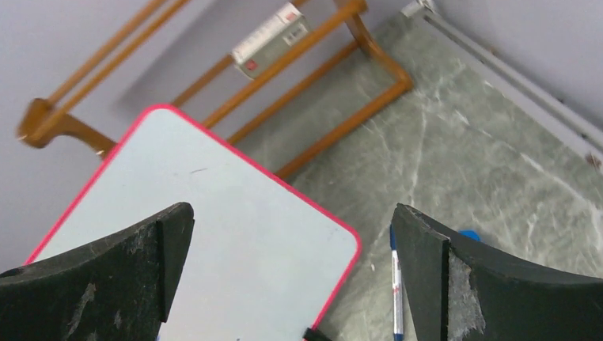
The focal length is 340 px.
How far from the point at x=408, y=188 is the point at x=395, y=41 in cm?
~31 cm.
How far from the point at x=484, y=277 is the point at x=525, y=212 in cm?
~36 cm.
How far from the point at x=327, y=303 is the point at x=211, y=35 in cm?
~48 cm.
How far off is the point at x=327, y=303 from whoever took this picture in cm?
~40 cm.
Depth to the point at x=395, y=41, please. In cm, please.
~62 cm.
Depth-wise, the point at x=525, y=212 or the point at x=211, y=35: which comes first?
The point at x=525, y=212.
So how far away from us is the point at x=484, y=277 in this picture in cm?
~7 cm.
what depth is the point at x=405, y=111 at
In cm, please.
~52 cm.
